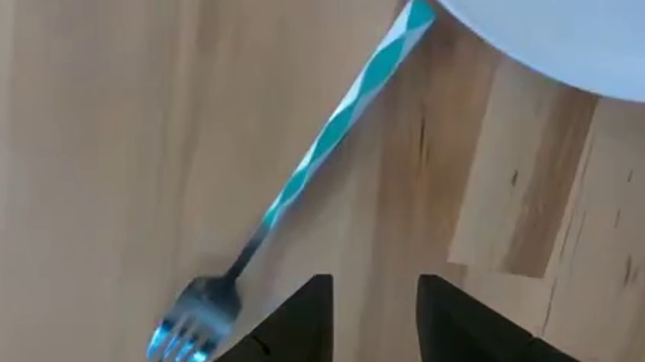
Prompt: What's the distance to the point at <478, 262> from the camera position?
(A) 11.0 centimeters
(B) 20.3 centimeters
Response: (B)

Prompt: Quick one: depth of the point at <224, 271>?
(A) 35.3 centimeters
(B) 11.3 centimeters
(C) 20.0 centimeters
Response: (C)

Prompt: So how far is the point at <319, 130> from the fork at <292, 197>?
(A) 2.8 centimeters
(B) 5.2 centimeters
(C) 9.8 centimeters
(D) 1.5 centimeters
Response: (A)

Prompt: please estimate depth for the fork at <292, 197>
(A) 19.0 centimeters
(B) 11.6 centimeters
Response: (A)

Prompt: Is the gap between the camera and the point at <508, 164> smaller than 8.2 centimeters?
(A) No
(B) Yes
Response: (A)

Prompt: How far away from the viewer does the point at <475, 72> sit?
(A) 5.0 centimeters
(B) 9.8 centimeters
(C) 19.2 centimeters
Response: (C)

